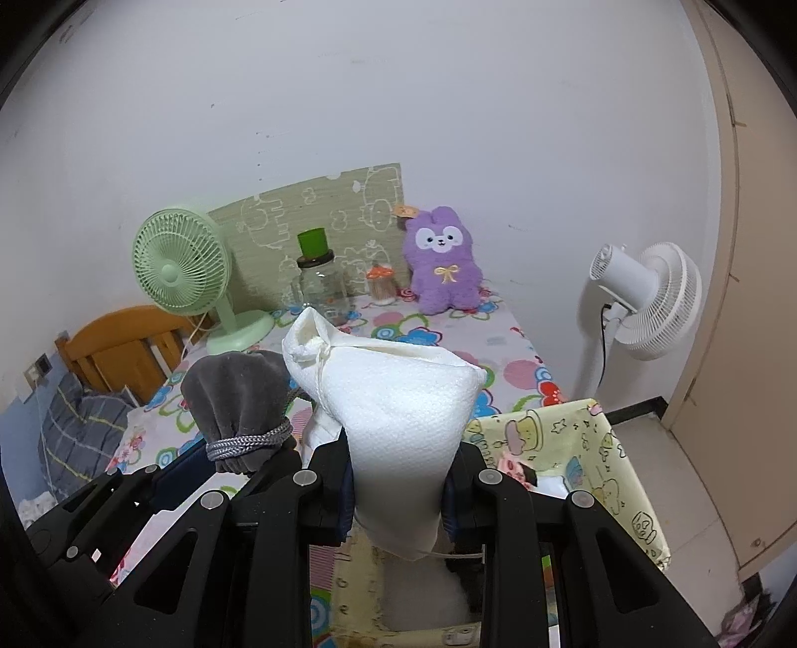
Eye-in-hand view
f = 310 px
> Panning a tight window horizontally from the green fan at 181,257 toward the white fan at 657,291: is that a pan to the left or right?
right
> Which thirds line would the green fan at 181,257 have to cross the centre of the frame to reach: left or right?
right
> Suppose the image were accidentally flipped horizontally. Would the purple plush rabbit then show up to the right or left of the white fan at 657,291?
right
